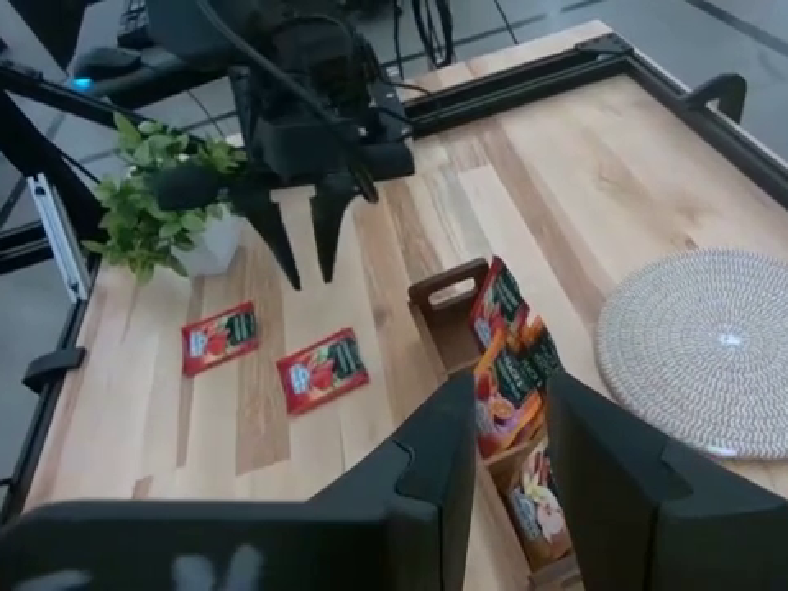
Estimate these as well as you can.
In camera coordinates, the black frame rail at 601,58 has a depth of 72 centimetres.
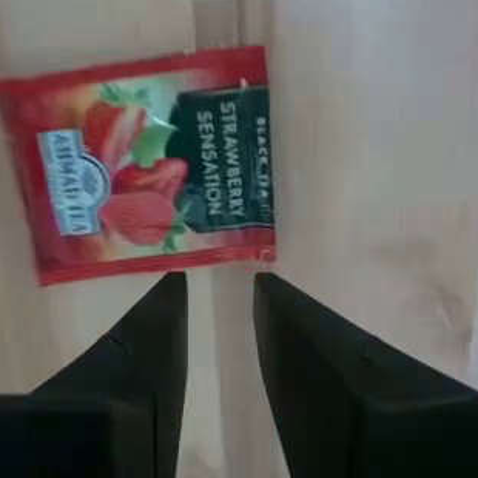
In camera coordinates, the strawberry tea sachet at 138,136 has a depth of 15 centimetres.
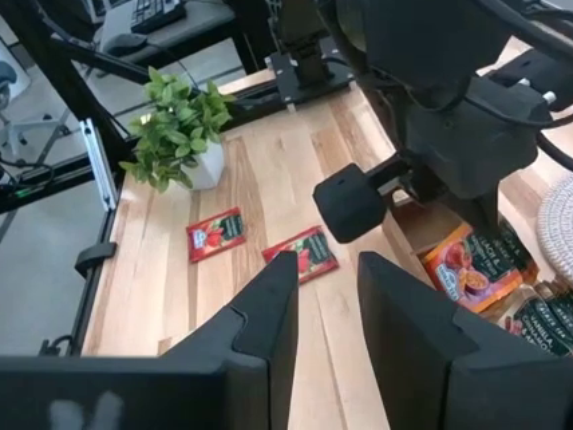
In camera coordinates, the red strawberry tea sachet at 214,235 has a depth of 56 centimetres.
